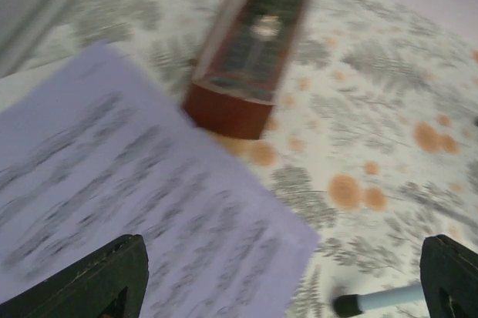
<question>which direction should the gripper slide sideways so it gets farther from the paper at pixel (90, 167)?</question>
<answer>right</answer>
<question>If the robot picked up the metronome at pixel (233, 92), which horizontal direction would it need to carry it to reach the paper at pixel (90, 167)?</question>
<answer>left</answer>
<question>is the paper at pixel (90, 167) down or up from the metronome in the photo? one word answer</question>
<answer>down</answer>
